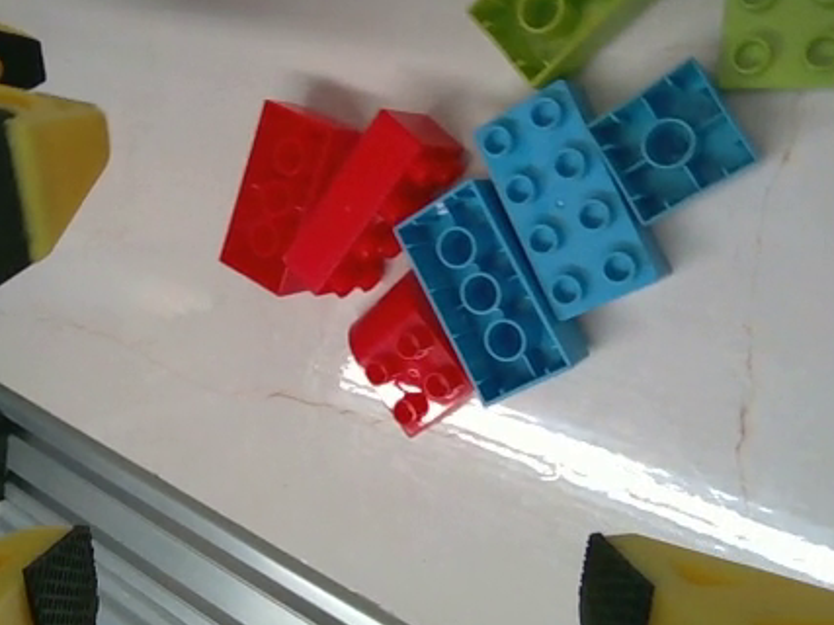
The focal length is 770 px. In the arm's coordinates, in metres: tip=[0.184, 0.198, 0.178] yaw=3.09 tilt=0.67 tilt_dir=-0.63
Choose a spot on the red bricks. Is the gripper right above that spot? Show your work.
Red bricks: pixel (295, 196)
Going straight down, the gripper lands at: (639, 348)
Error right in the picture ≈ -0.113 m
Error up in the picture ≈ 0.045 m
Picture right, in the arm's axes = (cos(yaw), sin(yaw)) = (cos(3.09), sin(3.09)) = (-0.999, 0.052)
Picture up, in the arm's axes = (-sin(yaw), cos(yaw)) = (-0.052, -0.999)
Move = error right × picture right + error up × picture up = -0.113 × (-0.999, 0.052) + 0.045 × (-0.052, -0.999) = (0.111, -0.051) m
New position = tip + move = (0.184, 0.198) + (0.111, -0.051) = (0.295, 0.147) m
Distance to move = √(0.111² + (-0.051)²) = 0.122 m
Lined up (within 0.02 m)? 0.122 ≥ 0.02, so no
